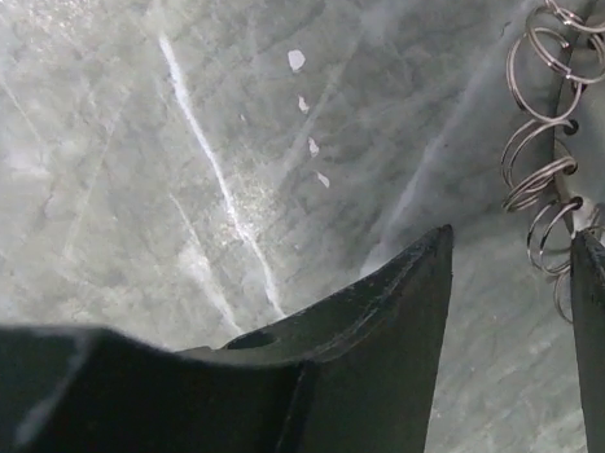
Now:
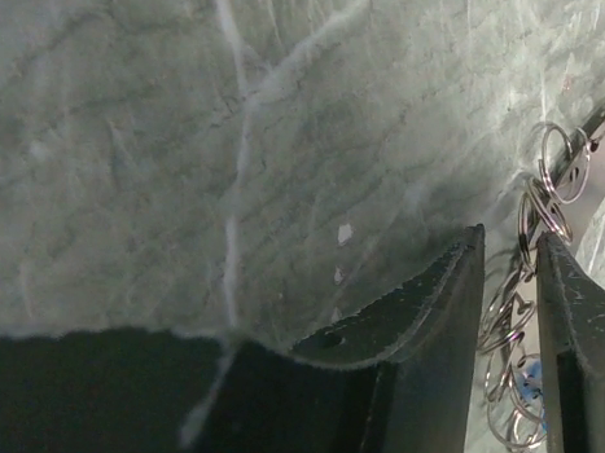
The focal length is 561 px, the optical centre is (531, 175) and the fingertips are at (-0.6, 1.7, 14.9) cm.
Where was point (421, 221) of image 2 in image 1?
[394, 54]
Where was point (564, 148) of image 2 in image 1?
out of view
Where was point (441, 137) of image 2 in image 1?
out of view
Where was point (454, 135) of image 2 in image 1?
out of view
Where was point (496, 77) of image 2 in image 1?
out of view
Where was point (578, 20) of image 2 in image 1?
out of view
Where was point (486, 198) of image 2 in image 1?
[485, 32]
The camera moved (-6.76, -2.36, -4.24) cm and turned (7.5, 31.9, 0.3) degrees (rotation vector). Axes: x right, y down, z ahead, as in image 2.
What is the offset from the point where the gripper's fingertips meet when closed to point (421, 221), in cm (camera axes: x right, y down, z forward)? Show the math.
In image 1: (394, 54)
Lens distortion: small
Without the rotation = (394, 54) rotated by (-7.5, -31.9, -0.3) degrees = (-33, 102)
Parallax in x = -33 - 421 = -454 px
Pixels from centre = -33 - 531 = -564 px
Depth = (focal length * move right - pixels from centre * move ahead) / parallax = (561 * (-6.76) - (-564) * (-4.24)) / (-454) = (-3792.36 - 2391.36) / (-454) = -6183.72 / (-454) = 13.6 cm
Right of the camera = (x - centre x) * depth / focal length = (421 - 531) * 13.6 / 561 = -2.7 cm
Down from the camera = (y - centre y) * depth / focal length = (221 - 175) * 13.6 / 561 = 1.1 cm
From the fingertips = (right, down, depth) - fingertips = (-2.7, 1.1, 13.6) - (-0.6, 1.7, 14.9) = (-2.1, -0.6, -1.3) cm
Would the fingertips close on that exact spot? maybe
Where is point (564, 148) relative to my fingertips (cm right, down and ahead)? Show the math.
In image 1: out of view, so can't triangulate
Depth by eye ≈ 17.1 cm
Right of the camera = (x - centre x) * depth / focal length = (564 - 531) * 17.1 / 561 = 1.0 cm
Down from the camera = (y - centre y) * depth / focal length = (148 - 175) * 17.1 / 561 = -0.8 cm
From the fingertips = (right, down, depth) - fingertips = (1.0, -0.8, 17.1) - (-0.6, 1.7, 14.9) = (1.6, -2.5, 2.2) cm
Would the fingertips close on that exact spot? no
